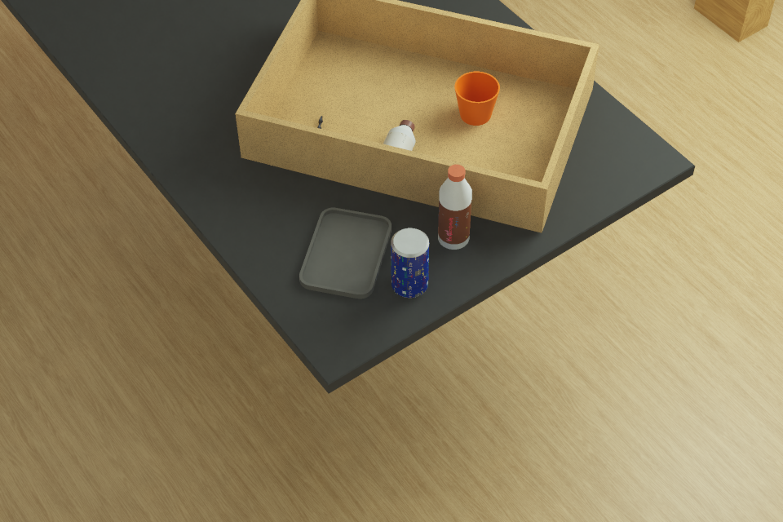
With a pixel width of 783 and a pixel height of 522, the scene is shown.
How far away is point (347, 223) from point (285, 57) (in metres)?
0.40

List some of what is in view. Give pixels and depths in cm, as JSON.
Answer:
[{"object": "tray", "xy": [346, 253], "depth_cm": 249.1}, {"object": "cup", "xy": [476, 96], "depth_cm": 271.5}]

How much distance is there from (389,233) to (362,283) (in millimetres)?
119

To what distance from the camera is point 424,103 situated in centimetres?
273.2

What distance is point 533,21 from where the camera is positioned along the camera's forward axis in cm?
379.5

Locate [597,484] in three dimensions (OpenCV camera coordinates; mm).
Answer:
(434, 470, 2881)

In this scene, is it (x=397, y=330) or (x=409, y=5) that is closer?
(x=397, y=330)

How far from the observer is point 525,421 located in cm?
297.9

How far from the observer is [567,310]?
124.70 inches

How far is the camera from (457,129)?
2686 mm

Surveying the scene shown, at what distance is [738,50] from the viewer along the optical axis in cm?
371.7

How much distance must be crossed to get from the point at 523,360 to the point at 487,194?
0.69 meters

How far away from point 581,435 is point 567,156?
2.217 feet

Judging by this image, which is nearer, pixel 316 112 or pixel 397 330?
pixel 397 330

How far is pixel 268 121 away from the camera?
254.0 cm

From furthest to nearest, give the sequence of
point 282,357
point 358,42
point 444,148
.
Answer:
point 282,357 → point 358,42 → point 444,148

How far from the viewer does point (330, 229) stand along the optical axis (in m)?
2.53

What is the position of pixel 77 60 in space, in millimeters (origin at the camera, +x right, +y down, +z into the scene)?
(-649, -413, 2821)
